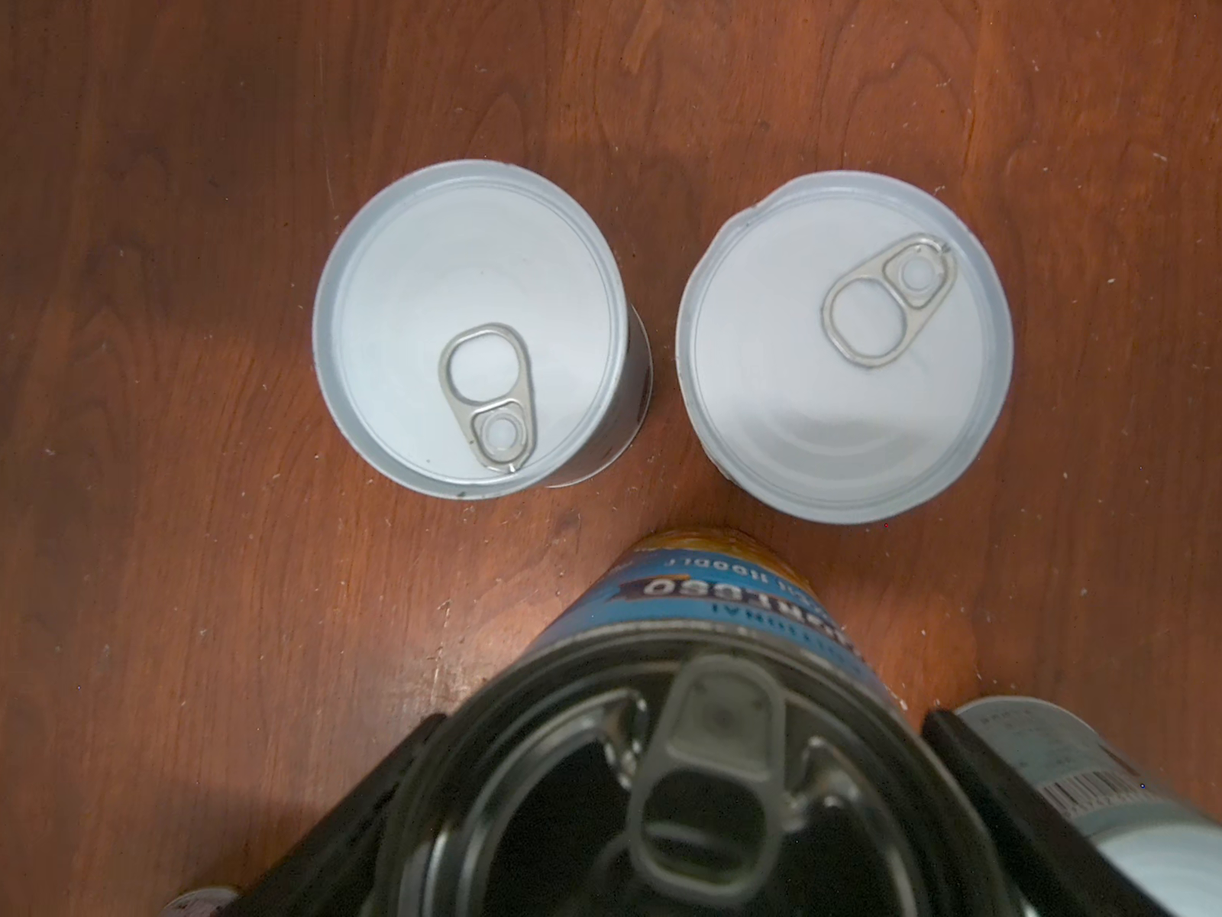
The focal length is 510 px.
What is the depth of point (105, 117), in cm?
19.6
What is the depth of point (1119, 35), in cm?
17.6
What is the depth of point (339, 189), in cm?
19.0
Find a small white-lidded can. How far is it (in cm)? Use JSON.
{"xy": [1193, 864], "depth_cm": 10.9}
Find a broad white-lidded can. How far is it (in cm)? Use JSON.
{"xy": [480, 335], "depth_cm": 12.3}
